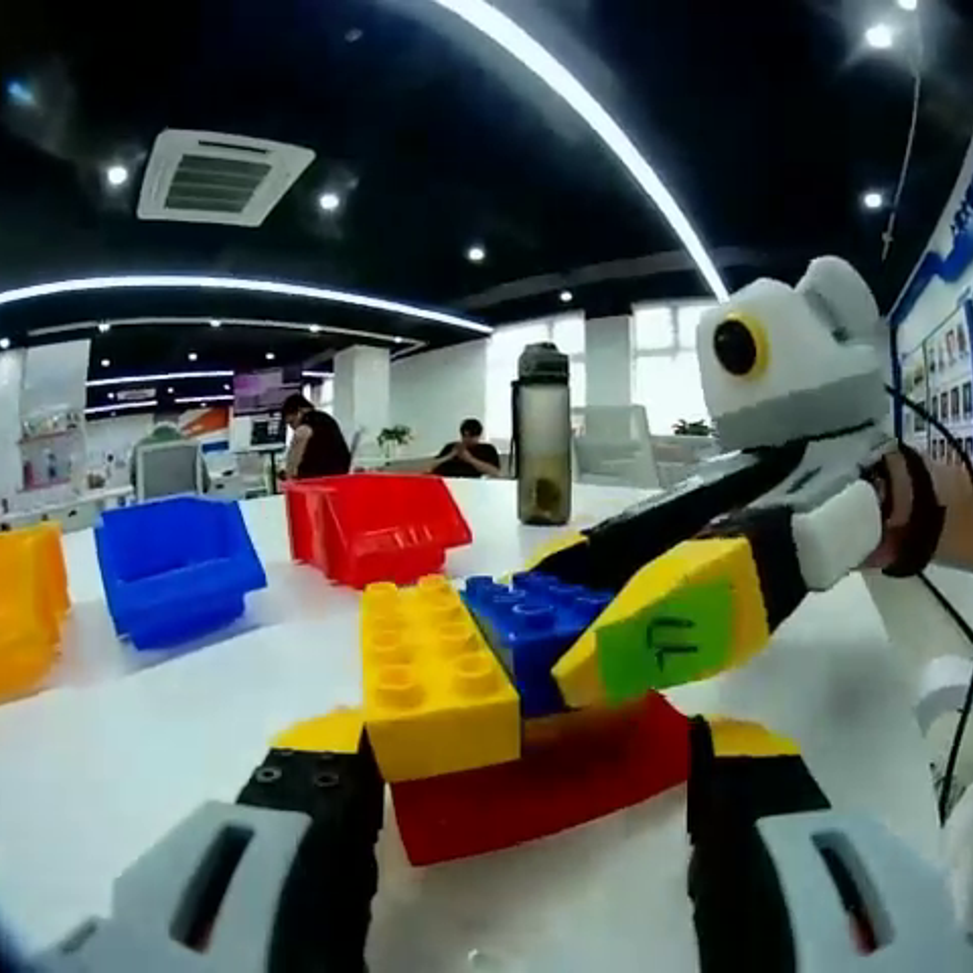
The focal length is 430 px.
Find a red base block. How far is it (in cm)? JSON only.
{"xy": [544, 787], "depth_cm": 10.2}
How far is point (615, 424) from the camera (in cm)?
157.7
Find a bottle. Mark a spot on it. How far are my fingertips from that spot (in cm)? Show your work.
Where the fingertips would meet: at (512, 684), depth ~ 12.4 cm
Bottle: at (548, 430), depth ~ 54.4 cm
Forward = object depth - fingertip depth = 54.4 - 12.4 = 42.0 cm
Right of the fingertips ~ 3.8 cm
Down from the fingertips ~ -16.4 cm
Straight-line distance = sqrt(forward**2 + right**2 + down**2) = sqrt(42.0**2 + 3.8**2 + (-16.4)**2) = 45.2 cm
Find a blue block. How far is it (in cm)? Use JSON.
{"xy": [524, 615], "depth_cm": 10.0}
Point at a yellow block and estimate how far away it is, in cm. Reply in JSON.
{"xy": [432, 680], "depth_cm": 9.0}
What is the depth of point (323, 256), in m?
3.06
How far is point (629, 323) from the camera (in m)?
4.77
